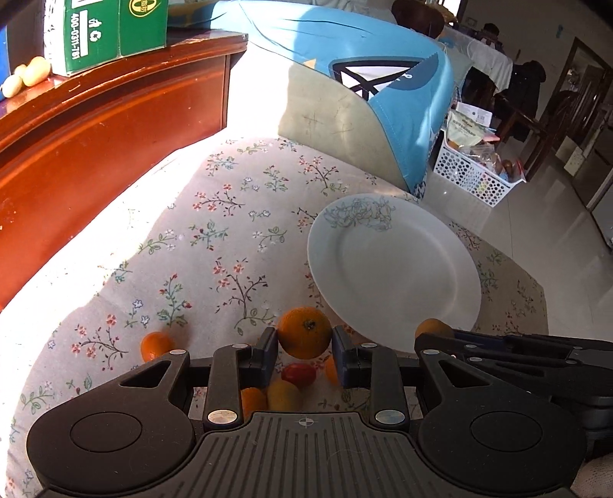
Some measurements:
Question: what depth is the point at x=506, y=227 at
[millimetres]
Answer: 1046 millimetres from the camera.

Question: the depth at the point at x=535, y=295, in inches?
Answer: The point at x=535, y=295 sits about 12.8 inches away.

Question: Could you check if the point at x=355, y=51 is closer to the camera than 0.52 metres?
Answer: yes

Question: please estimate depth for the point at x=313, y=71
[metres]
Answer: Around 0.325 metres.

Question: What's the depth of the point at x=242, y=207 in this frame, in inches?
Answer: About 12.6 inches from the camera.

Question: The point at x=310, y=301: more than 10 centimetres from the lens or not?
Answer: yes

